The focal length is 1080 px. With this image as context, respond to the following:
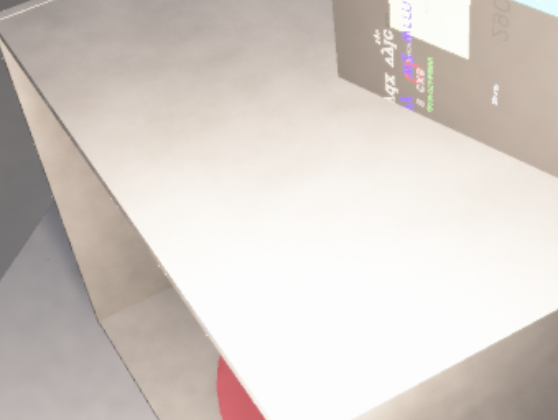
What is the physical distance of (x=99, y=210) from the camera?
0.755m

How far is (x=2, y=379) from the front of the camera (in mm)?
796

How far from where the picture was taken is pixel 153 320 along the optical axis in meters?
0.812

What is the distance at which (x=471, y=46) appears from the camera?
1.592 ft

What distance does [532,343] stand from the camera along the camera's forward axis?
1.460ft

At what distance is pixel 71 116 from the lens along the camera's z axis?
0.566 meters

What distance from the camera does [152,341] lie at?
79.7 centimetres

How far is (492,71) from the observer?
0.484 metres

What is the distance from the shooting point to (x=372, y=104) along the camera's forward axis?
1.795ft
